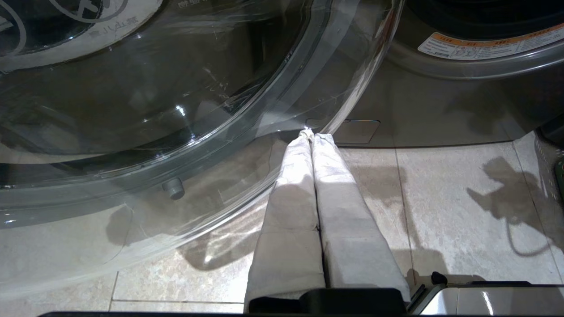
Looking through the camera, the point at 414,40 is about 501 millimeters away.
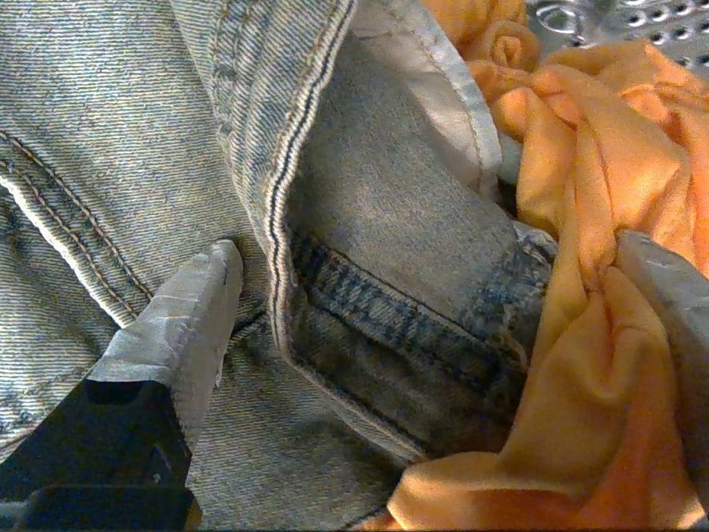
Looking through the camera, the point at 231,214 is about 124 millimeters away.
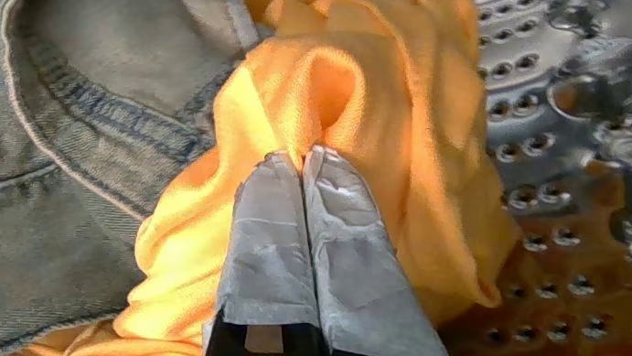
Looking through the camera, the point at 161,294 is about 137 millimeters away.
